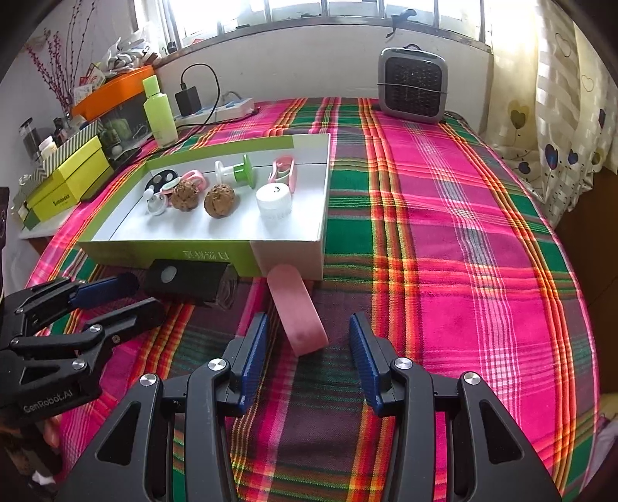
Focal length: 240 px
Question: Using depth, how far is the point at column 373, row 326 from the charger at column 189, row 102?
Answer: ~56.3 centimetres

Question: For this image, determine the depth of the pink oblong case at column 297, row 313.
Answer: ~11.1 centimetres

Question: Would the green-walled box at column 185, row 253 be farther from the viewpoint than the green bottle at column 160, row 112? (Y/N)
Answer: N

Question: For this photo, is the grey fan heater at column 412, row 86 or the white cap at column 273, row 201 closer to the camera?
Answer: the white cap

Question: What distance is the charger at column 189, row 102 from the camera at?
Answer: ~39.9 centimetres

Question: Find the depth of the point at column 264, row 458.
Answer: ~8.4 centimetres

